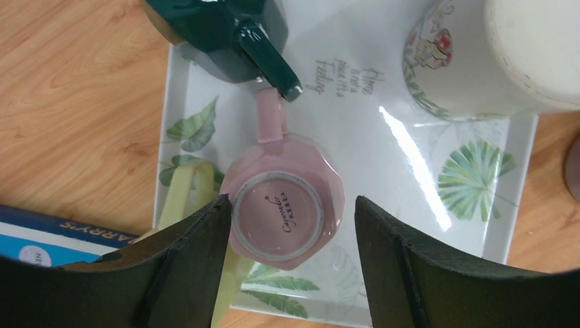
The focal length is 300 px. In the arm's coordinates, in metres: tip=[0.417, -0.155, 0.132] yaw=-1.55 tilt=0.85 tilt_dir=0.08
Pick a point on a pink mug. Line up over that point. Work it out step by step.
Pink mug: at (282, 182)
Spot straight below the gripper: (292, 201)
Offset right in the image ≈ -0.005 m
Offset up in the image ≈ 0.010 m
Image right, in the arm's axes = (cos(yaw), sin(yaw)) = (cos(-1.55), sin(-1.55)) = (0.021, -1.000)
Image up, in the arm's axes = (-sin(yaw), cos(yaw)) = (1.000, 0.021)
Move = offset right × image right + offset up × image up = -0.005 × (0.021, -1.000) + 0.010 × (1.000, 0.021) = (0.010, 0.005) m
New position = tip + move = (0.417, -0.155) + (0.010, 0.005) = (0.427, -0.150) m
Distance to move = √(0.010² + 0.005²) = 0.011 m
Lined up before moving (within 0.02 m)? 0.011 < 0.02, so yes
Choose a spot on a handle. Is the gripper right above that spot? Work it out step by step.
Handle: at (252, 40)
Spot straight below the gripper: (292, 201)
Offset right in the image ≈ -0.027 m
Offset up in the image ≈ 0.092 m
Image right, in the arm's axes = (cos(yaw), sin(yaw)) = (cos(-1.55), sin(-1.55)) = (0.021, -1.000)
Image up, in the arm's axes = (-sin(yaw), cos(yaw)) = (1.000, 0.021)
Move = offset right × image right + offset up × image up = -0.027 × (0.021, -1.000) + 0.092 × (1.000, 0.021) = (0.091, 0.029) m
New position = tip + move = (0.417, -0.155) + (0.091, 0.029) = (0.508, -0.126) m
Distance to move = √(0.091² + 0.029²) = 0.096 m
Lined up (within 0.02 m)? 0.096 ≥ 0.02, so no
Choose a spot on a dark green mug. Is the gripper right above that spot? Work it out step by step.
Dark green mug: at (232, 30)
Spot straight below the gripper: (292, 201)
Offset right in the image ≈ -0.037 m
Offset up in the image ≈ 0.094 m
Image right, in the arm's axes = (cos(yaw), sin(yaw)) = (cos(-1.55), sin(-1.55)) = (0.021, -1.000)
Image up, in the arm's axes = (-sin(yaw), cos(yaw)) = (1.000, 0.021)
Move = offset right × image right + offset up × image up = -0.037 × (0.021, -1.000) + 0.094 × (1.000, 0.021) = (0.093, 0.039) m
New position = tip + move = (0.417, -0.155) + (0.093, 0.039) = (0.510, -0.116) m
Distance to move = √(0.093² + 0.039²) = 0.101 m
Lined up (within 0.02 m)? 0.101 ≥ 0.02, so no
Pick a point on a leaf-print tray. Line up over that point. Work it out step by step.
Leaf-print tray: at (438, 169)
Spot straight below the gripper: (292, 201)
Offset right in the image ≈ 0.120 m
Offset up in the image ≈ 0.014 m
Image right, in the arm's axes = (cos(yaw), sin(yaw)) = (cos(-1.55), sin(-1.55)) = (0.021, -1.000)
Image up, in the arm's axes = (-sin(yaw), cos(yaw)) = (1.000, 0.021)
Move = offset right × image right + offset up × image up = 0.120 × (0.021, -1.000) + 0.014 × (1.000, 0.021) = (0.017, -0.120) m
New position = tip + move = (0.417, -0.155) + (0.017, -0.120) = (0.434, -0.275) m
Distance to move = √(0.017² + (-0.120)²) = 0.121 m
Lined up before moving (within 0.02 m)? 0.121 ≥ 0.02, so no
